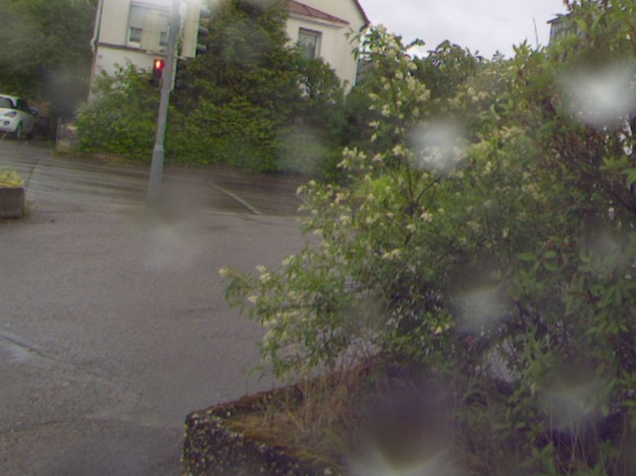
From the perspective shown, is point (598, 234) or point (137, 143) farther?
point (137, 143)

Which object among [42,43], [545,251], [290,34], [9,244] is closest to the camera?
[545,251]

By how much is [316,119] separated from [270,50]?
2.44 metres

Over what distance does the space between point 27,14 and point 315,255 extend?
2744 centimetres

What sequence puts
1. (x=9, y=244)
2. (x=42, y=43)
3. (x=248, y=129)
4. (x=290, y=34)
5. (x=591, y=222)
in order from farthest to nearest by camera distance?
1. (x=42, y=43)
2. (x=290, y=34)
3. (x=248, y=129)
4. (x=9, y=244)
5. (x=591, y=222)

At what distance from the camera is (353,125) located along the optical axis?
89.0 feet

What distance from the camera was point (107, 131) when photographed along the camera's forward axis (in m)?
25.2

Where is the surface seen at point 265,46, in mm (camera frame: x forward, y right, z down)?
(25491, -1541, -5588)

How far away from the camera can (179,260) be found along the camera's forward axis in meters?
8.21

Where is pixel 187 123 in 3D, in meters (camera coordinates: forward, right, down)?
(25.34, -3.68, -3.25)

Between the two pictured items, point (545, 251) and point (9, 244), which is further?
point (9, 244)

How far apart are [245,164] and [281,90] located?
7.86ft

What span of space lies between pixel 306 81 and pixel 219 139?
424 centimetres

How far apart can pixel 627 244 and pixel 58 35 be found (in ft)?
120

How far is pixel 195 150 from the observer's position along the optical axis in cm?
2531

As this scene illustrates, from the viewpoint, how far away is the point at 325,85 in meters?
25.7

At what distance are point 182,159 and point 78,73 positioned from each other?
880cm

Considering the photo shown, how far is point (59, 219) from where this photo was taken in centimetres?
1049

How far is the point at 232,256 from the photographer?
8710mm

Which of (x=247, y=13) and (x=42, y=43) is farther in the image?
(x=42, y=43)

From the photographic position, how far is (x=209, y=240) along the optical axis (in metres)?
9.63

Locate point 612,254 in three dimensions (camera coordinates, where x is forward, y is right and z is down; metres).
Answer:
(2.62, 0.97, 0.06)

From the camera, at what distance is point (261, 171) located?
84.1 ft
